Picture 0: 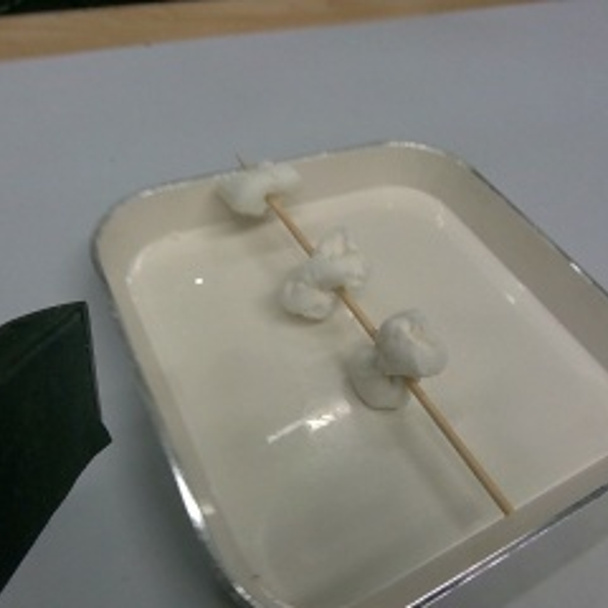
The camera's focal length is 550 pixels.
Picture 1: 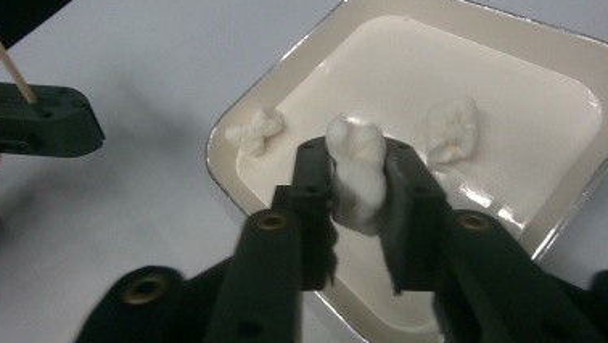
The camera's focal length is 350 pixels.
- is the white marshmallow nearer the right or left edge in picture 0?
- right
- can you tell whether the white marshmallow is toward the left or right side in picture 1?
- right
